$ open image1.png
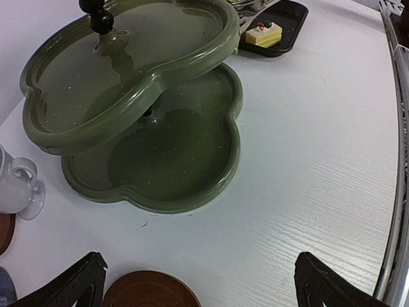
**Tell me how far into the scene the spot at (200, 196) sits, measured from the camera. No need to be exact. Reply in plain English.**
From the lens, the spot at (200, 196) is about 9 in away.

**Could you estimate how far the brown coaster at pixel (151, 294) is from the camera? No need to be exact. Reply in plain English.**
By my estimate, the brown coaster at pixel (151, 294) is 8 in from the camera.

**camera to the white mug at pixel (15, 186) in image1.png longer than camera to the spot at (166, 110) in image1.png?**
No.

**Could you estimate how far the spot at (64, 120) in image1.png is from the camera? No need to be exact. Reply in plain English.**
The distance from the camera to the spot at (64, 120) in image1.png is 6 in.

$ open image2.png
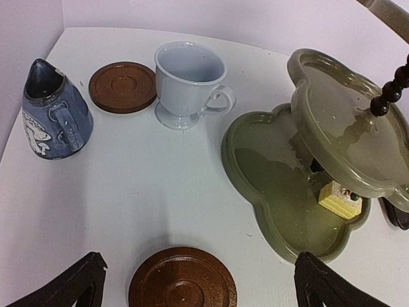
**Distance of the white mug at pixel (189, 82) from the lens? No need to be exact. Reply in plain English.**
Along the camera's viewing axis, the white mug at pixel (189, 82) is 9 in out.

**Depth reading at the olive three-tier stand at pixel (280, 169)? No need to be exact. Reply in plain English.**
From where the picture was taken, the olive three-tier stand at pixel (280, 169) is about 12 in away.

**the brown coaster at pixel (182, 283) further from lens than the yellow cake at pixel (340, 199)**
No.

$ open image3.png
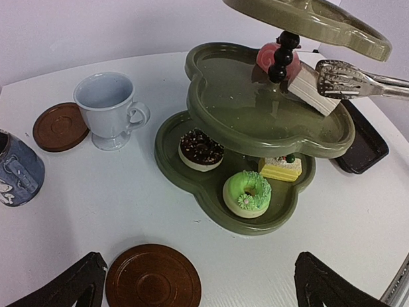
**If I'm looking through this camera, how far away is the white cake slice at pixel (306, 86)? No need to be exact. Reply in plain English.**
From the lens, the white cake slice at pixel (306, 86) is about 10 in away.

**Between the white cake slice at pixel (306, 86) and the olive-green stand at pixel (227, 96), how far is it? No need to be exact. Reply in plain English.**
The distance from the olive-green stand at pixel (227, 96) to the white cake slice at pixel (306, 86) is 4 in.

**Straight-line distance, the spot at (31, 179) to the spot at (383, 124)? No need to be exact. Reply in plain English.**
In the real scene, the spot at (31, 179) and the spot at (383, 124) are separated by 35 in, point to point.

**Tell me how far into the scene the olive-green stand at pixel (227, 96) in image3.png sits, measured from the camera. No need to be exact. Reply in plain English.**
The z-distance from the camera to the olive-green stand at pixel (227, 96) in image3.png is 10 in.

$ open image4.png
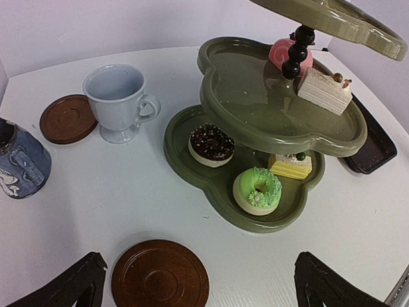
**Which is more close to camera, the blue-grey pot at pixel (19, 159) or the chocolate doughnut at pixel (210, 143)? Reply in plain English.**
Comparing the blue-grey pot at pixel (19, 159) with the chocolate doughnut at pixel (210, 143), the nearer to the camera is the blue-grey pot.

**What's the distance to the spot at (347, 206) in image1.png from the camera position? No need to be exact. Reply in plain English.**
The depth of the spot at (347, 206) in image1.png is 9 in.

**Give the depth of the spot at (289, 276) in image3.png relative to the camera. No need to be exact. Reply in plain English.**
In camera coordinates, the spot at (289, 276) in image3.png has a depth of 10 in.

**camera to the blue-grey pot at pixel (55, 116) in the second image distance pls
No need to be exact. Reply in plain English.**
The blue-grey pot at pixel (55, 116) in the second image sits 8 in from the camera.

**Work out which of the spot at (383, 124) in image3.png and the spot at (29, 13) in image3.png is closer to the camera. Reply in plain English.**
In the comparison between the spot at (383, 124) in image3.png and the spot at (29, 13) in image3.png, the closer to the camera is the spot at (29, 13) in image3.png.

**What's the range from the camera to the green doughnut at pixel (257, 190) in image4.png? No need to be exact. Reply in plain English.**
The distance from the camera to the green doughnut at pixel (257, 190) in image4.png is 12 in.

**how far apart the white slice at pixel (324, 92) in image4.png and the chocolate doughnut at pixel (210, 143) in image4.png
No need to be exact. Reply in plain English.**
The white slice at pixel (324, 92) in image4.png and the chocolate doughnut at pixel (210, 143) in image4.png are 7 in apart.

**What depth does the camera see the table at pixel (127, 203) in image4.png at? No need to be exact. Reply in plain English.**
Measured from the camera, the table at pixel (127, 203) in image4.png is 11 in away.

